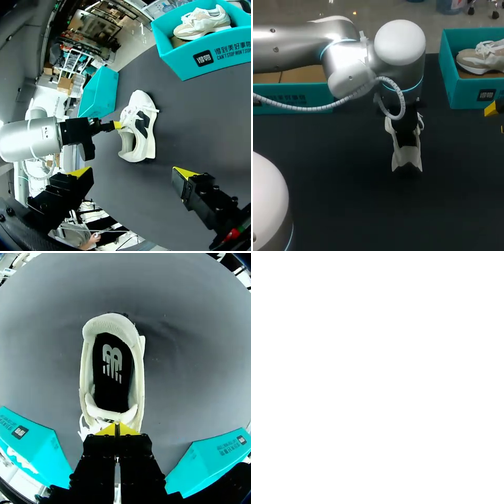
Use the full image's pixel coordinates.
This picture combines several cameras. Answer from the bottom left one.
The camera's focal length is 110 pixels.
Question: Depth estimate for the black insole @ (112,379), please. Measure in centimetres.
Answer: Somewhere near 17.1 cm.

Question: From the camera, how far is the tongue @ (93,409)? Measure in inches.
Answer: I'd say 4.5 in.

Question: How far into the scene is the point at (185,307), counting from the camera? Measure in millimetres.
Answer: I'd estimate 168 mm.

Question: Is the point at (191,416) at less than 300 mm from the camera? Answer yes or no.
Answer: Yes

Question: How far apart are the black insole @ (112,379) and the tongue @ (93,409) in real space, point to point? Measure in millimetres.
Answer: Around 68 mm.

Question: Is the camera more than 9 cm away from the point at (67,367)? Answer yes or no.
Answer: Yes

